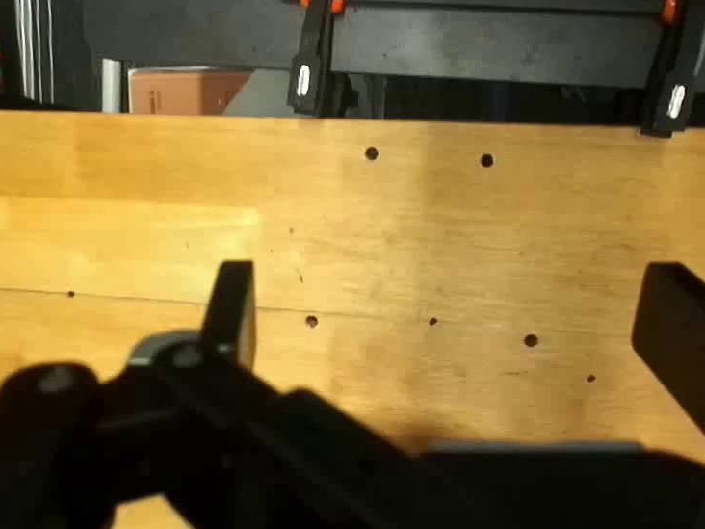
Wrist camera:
What's the depth to the spot at [127, 436]? [inches] Digits only.
4.4
From where this photo was taken, how far away is the spot at [523, 254]? [inches] Digits only.
19.9
Along the viewing direction, how far away is the spot at [571, 362]? [inches] Digits only.
20.1
I need the actual distance from the spot at [311, 339] to the spot at [127, 436], not the on-screen one. [inches] Digits only.
17.0
Give me the depth of the spot at [606, 224]. [inches] Digits only.
19.4
What distance separates the spot at [602, 186] from the camera? [inches] Digits only.
19.3
Is the spot at [311, 339] less than 10 inches out from the lens?
no
How far does the spot at [504, 5] lie from the point of view of this shot? [inches] Digits only.
18.8
